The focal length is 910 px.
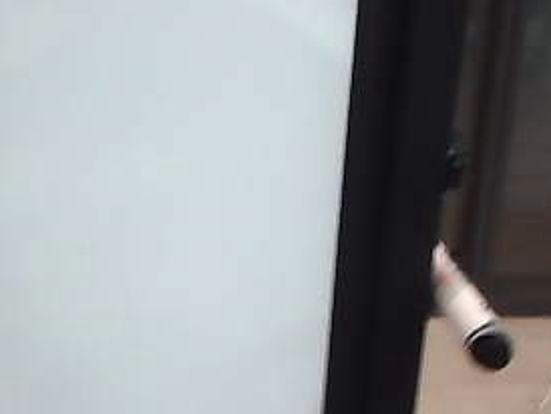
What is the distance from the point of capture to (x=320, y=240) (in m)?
0.371

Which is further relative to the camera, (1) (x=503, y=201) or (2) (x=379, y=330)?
(1) (x=503, y=201)

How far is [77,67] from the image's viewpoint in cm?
33.2

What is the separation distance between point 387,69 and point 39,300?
0.164 m

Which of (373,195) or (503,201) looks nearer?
(373,195)

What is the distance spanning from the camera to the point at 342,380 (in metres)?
0.391

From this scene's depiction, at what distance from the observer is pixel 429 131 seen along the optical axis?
34.5 centimetres

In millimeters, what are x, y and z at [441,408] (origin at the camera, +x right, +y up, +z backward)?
(335, -411, -1879)

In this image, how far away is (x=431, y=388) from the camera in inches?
76.90

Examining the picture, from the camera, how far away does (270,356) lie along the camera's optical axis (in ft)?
1.274

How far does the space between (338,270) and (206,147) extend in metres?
0.075

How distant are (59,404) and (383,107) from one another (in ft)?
0.600

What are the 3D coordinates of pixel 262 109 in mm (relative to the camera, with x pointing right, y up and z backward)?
(-5, 37, -348)

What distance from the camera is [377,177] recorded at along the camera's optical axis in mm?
355

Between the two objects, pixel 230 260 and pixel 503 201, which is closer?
pixel 230 260

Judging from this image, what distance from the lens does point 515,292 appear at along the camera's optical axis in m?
2.274

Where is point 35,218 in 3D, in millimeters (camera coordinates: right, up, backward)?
(-94, -4, -351)

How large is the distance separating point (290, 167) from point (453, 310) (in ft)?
0.270

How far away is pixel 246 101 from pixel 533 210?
1.958 m

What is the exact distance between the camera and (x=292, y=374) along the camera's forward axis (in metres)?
0.393
